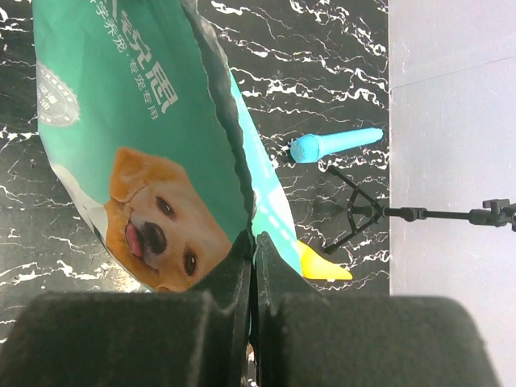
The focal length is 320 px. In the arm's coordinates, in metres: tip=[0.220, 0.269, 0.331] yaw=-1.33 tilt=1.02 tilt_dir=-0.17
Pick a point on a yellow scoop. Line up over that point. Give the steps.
Yellow scoop: at (316, 268)
Going straight down, the gripper lands at: (125, 216)
Error right in the picture ≈ 0.287 m
Error up in the picture ≈ -0.087 m
Picture right, in the arm's axes = (cos(yaw), sin(yaw)) = (cos(-1.33), sin(-1.33)) = (0.238, -0.971)
Picture up, in the arm's axes = (-sin(yaw), cos(yaw)) = (0.971, 0.238)
Move = error right × picture right + error up × picture up = 0.287 × (0.238, -0.971) + (-0.087) × (0.971, 0.238) = (-0.016, -0.299) m
Goal = tip + move = (0.220, 0.269) + (-0.016, -0.299) = (0.204, -0.030) m
Length of the move = √((-0.016)² + (-0.299)²) = 0.299 m
Lined up already (within 0.02 m)? 0.299 ≥ 0.02, so no
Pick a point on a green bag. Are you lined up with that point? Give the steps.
Green bag: at (155, 149)
Going straight down, the gripper lands at: (125, 216)
Error right in the picture ≈ -0.038 m (as if seen from straight overhead; perspective puts the point's pixel right of the landing spot)
Error up in the picture ≈ 0.044 m
Picture right, in the arm's axes = (cos(yaw), sin(yaw)) = (cos(-1.33), sin(-1.33)) = (0.238, -0.971)
Picture up, in the arm's axes = (-sin(yaw), cos(yaw)) = (0.971, 0.238)
Move = error right × picture right + error up × picture up = -0.038 × (0.238, -0.971) + 0.044 × (0.971, 0.238) = (0.034, 0.047) m
Goal = tip + move = (0.220, 0.269) + (0.034, 0.047) = (0.254, 0.316) m
Length of the move = √(0.034² + 0.047²) = 0.058 m
Lined up (within 0.02 m)? 0.058 ≥ 0.02, so no
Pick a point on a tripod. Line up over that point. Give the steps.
Tripod: at (501, 214)
Going straight down, the gripper lands at: (125, 216)
Error right in the picture ≈ 0.400 m
Error up in the picture ≈ 0.007 m
Picture right, in the arm's axes = (cos(yaw), sin(yaw)) = (cos(-1.33), sin(-1.33)) = (0.238, -0.971)
Picture up, in the arm's axes = (-sin(yaw), cos(yaw)) = (0.971, 0.238)
Move = error right × picture right + error up × picture up = 0.400 × (0.238, -0.971) + 0.007 × (0.971, 0.238) = (0.102, -0.387) m
Goal = tip + move = (0.220, 0.269) + (0.102, -0.387) = (0.322, -0.118) m
Length of the move = √(0.102² + (-0.387)²) = 0.400 m
Lined up already (within 0.02 m)? 0.400 ≥ 0.02, so no
